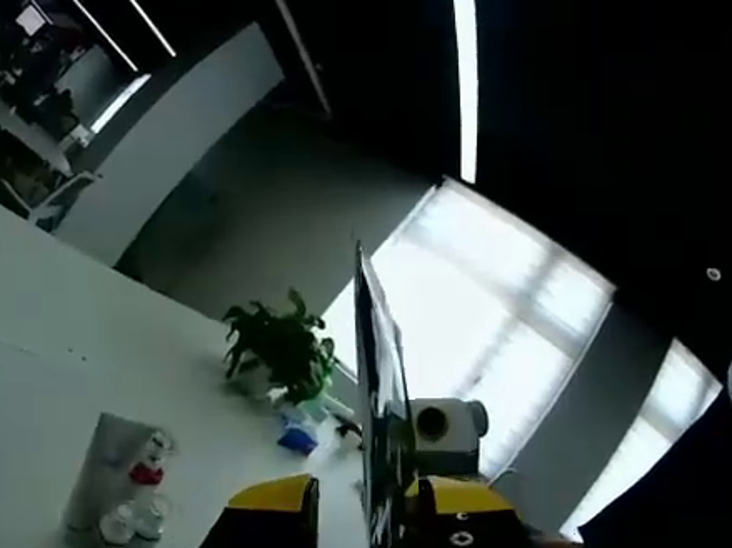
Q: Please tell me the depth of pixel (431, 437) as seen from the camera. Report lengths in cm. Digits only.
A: 25.0
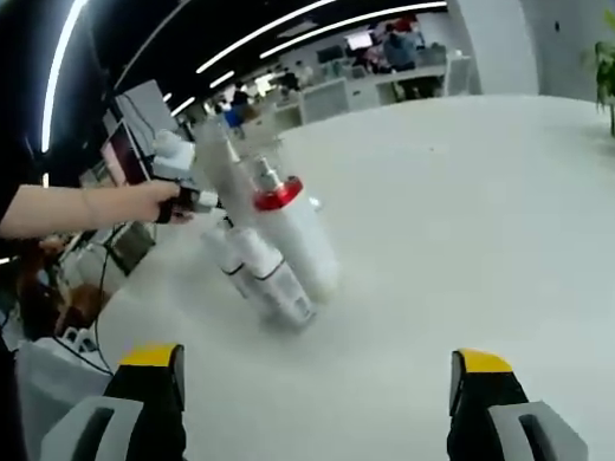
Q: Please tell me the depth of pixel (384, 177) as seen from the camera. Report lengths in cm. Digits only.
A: 42.6
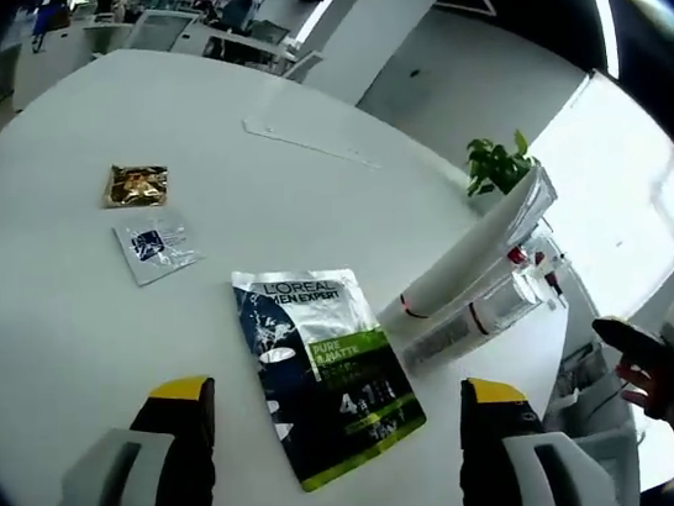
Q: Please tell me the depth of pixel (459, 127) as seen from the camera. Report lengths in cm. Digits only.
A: 236.7
